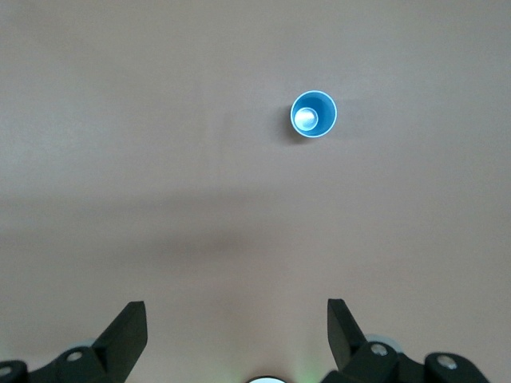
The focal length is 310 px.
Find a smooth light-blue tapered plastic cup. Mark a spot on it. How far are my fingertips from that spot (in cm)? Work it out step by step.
Where the fingertips would meet: at (237, 305), depth ~ 16.4 cm
Smooth light-blue tapered plastic cup: at (314, 109), depth ~ 61.2 cm
Forward = object depth - fingertip depth = 61.2 - 16.4 = 44.8 cm
Right of the fingertips ~ 12.5 cm
Down from the fingertips ~ -22.4 cm
Distance = sqrt(forward**2 + right**2 + down**2) = sqrt(44.8**2 + 12.5**2 + (-22.4)**2) = 51.6 cm
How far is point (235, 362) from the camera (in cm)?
72.9
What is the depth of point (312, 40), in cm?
60.8
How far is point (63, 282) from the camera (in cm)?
71.6
